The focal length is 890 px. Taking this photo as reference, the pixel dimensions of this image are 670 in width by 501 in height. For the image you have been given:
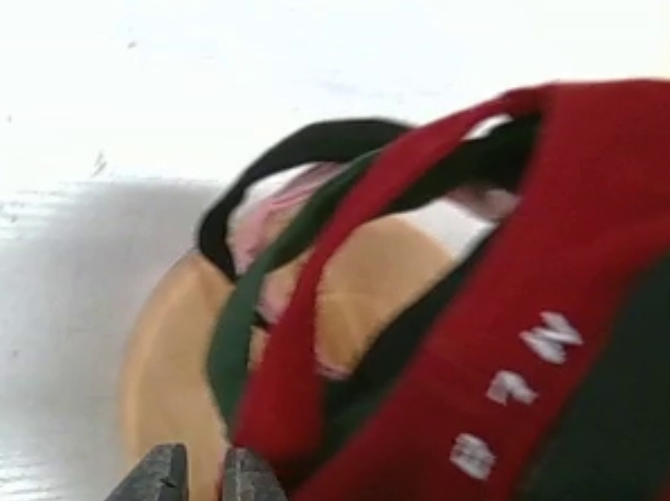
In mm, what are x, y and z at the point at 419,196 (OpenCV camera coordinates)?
(16, -10, 177)

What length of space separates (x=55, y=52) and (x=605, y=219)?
21.6 centimetres

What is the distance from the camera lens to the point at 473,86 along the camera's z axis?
0.376 metres

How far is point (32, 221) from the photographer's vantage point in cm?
29.6

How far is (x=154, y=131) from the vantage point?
0.315 metres

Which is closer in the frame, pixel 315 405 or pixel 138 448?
pixel 315 405

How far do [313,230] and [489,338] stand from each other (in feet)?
0.166

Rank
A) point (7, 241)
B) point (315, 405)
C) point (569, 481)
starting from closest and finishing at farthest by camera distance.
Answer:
1. point (569, 481)
2. point (315, 405)
3. point (7, 241)

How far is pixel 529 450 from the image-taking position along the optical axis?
126 millimetres

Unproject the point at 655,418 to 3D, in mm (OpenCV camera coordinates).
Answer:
(43, 23, 122)

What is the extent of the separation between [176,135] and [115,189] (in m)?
0.030

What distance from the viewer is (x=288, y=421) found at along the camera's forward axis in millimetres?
146

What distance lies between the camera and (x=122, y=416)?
308mm

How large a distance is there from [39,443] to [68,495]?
22 millimetres

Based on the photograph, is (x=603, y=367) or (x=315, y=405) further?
(x=315, y=405)

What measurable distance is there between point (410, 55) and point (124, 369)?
16.5 cm

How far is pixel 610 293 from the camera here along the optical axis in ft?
0.438

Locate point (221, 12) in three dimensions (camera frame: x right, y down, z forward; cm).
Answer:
(-4.1, -8.4, 32.6)

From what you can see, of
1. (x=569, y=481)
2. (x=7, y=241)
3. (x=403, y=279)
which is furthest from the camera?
(x=403, y=279)

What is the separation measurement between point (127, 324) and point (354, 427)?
0.605ft

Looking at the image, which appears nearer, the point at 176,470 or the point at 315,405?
the point at 176,470

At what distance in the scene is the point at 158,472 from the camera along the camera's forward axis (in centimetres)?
12.3

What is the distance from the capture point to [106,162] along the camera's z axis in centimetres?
30.7
